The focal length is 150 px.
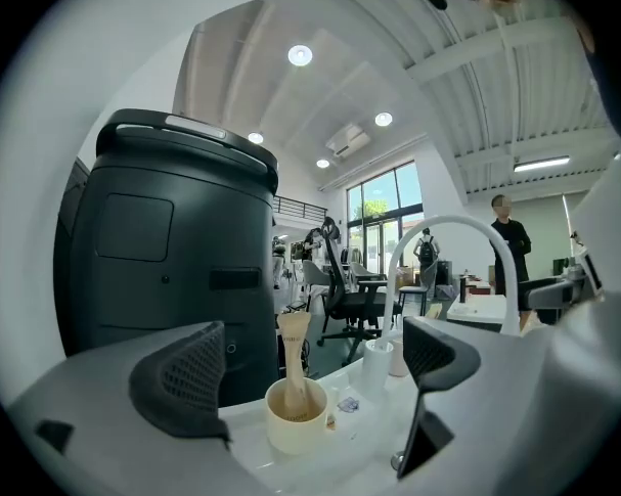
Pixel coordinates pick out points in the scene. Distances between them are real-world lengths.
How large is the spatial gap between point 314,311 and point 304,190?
18.038 feet

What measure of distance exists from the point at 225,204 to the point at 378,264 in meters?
5.691

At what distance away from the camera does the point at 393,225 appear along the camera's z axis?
489.3cm

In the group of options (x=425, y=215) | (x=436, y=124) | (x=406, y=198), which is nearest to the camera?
(x=436, y=124)

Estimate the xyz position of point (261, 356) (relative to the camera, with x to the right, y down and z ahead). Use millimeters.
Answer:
(-127, 277, 338)

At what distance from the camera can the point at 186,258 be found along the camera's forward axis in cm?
25.7

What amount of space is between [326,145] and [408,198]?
133.31 inches

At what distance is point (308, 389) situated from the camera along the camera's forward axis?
169mm

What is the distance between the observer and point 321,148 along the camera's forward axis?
204.96 inches

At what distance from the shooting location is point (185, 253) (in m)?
0.256

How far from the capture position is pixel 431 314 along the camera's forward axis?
25.4 cm

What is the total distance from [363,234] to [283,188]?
359.3 cm

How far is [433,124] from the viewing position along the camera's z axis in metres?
1.219

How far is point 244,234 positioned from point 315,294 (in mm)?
1544

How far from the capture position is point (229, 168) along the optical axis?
1.057ft

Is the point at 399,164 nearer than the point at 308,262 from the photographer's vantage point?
No

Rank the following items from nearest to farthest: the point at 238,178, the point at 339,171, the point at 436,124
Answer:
the point at 238,178
the point at 436,124
the point at 339,171

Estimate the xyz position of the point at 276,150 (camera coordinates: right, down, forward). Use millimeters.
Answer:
(-1321, -3756, 5344)

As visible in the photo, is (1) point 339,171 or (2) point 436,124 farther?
(1) point 339,171

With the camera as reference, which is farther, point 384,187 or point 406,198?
point 384,187

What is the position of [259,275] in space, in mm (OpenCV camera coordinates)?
(-126, 68, 368)

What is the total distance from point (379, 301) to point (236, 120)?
20.015 ft

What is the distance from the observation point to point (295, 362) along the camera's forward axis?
0.176 metres
